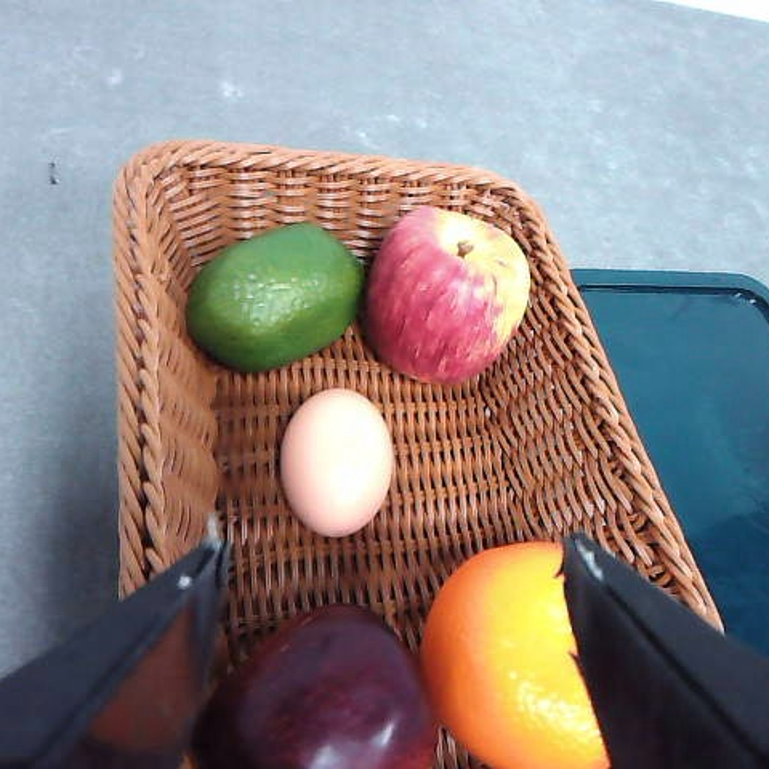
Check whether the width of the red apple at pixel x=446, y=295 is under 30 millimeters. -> nope
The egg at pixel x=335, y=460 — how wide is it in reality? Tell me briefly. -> Probably around 44 millimeters.
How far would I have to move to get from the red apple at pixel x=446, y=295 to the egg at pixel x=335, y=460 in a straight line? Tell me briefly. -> Approximately 81 millimeters.
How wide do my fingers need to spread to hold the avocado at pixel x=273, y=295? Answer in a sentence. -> I'd estimate 53 millimeters.
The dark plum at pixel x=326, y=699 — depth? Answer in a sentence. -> I'd say 202 millimeters.
